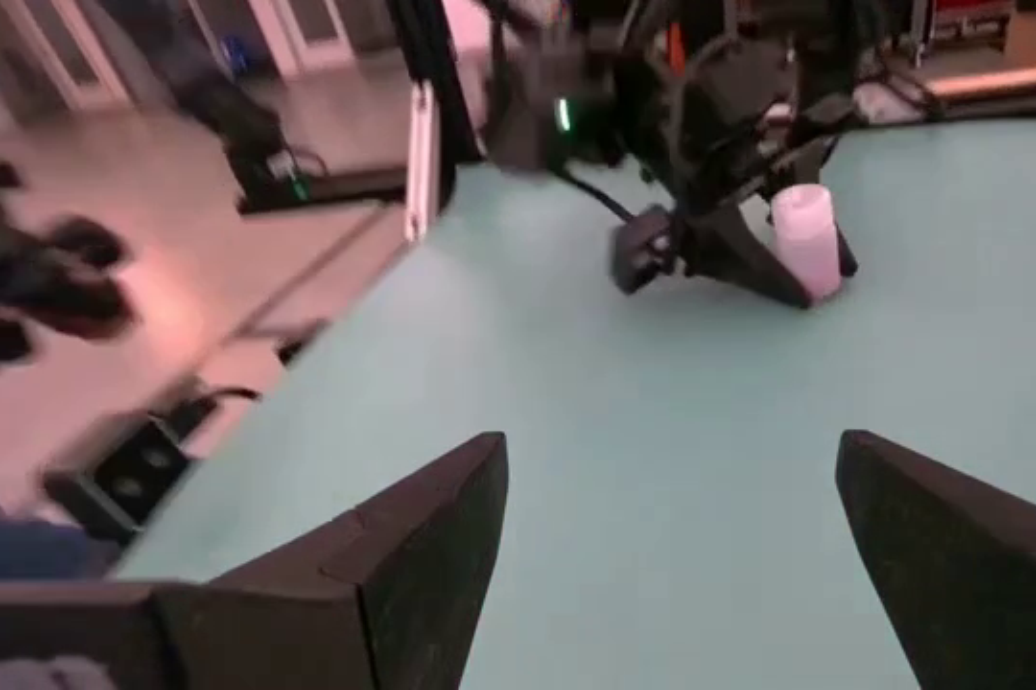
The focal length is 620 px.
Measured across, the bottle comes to 1.4 in.
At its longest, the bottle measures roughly 2.6 in.
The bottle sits 13.4 in from the camera.
